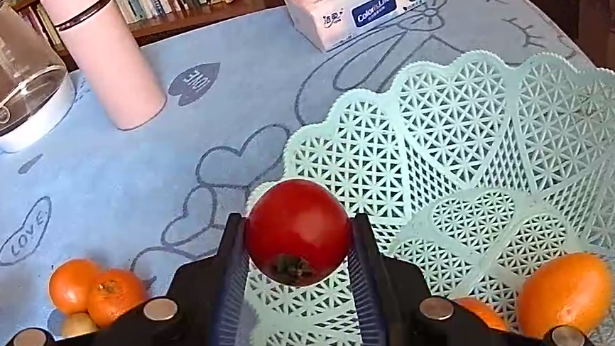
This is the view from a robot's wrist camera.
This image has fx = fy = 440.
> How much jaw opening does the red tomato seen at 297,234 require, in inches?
1.1 in.
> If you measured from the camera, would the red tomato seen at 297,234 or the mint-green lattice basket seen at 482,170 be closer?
The red tomato.
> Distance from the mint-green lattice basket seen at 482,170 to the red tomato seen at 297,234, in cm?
16.6 cm.
